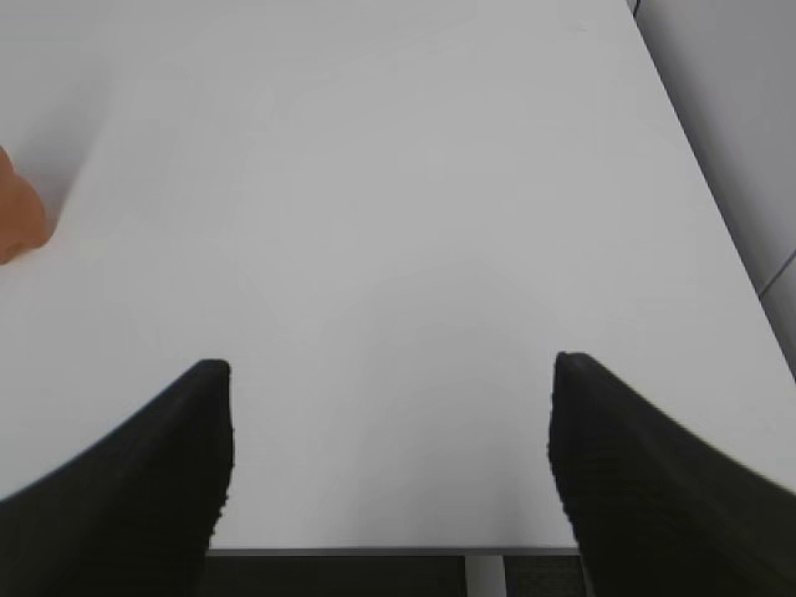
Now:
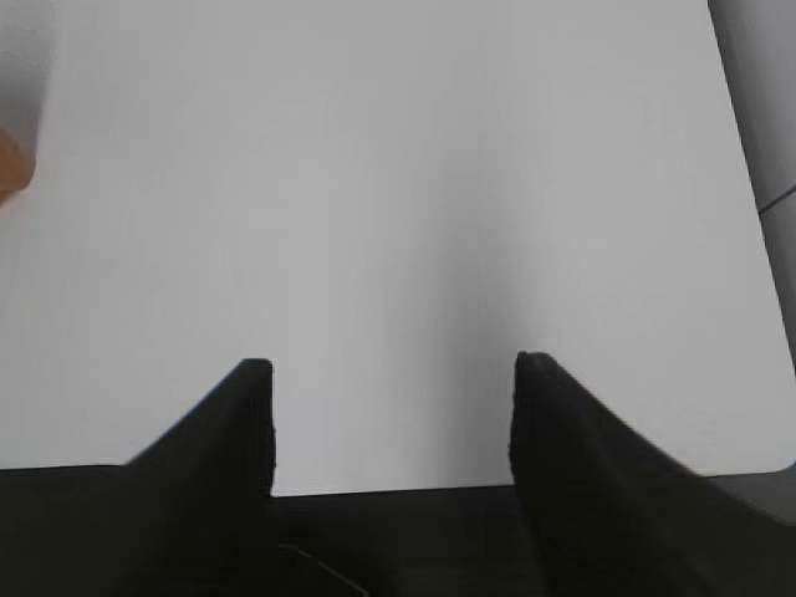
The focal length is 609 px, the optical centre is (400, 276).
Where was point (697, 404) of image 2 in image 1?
hidden
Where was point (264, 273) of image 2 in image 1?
[252, 311]
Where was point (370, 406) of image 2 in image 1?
[351, 446]
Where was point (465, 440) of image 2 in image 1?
[457, 488]
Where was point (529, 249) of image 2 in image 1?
[520, 302]
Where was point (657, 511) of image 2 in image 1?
on the gripper
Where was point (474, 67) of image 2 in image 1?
[465, 159]
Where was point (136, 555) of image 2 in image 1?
on the gripper
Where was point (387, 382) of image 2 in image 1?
[372, 422]
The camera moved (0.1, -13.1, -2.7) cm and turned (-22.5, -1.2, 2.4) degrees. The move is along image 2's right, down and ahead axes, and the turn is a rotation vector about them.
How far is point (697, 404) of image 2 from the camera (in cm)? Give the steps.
In image 1: hidden, so can't triangulate
Estimated depth ≈ 40.3 cm
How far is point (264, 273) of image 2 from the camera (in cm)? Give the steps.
In image 1: (252, 311)
Lens distortion: small
With the camera's turn undone = (252, 311) rotated by (22.5, 1.2, -2.4) degrees = (254, 71)
Shift in y = 71 - 273 = -202 px
Pixels from centre = 71 - 276 = -205 px
Depth = (focal length * move down - pixels from centre * move ahead) / shift = (609 * (-13.1) - (-205) * (-2.7)) / (-202) = (-7977.9 - 553.5) / (-202) = -8531.4 / (-202) = 42.2 cm
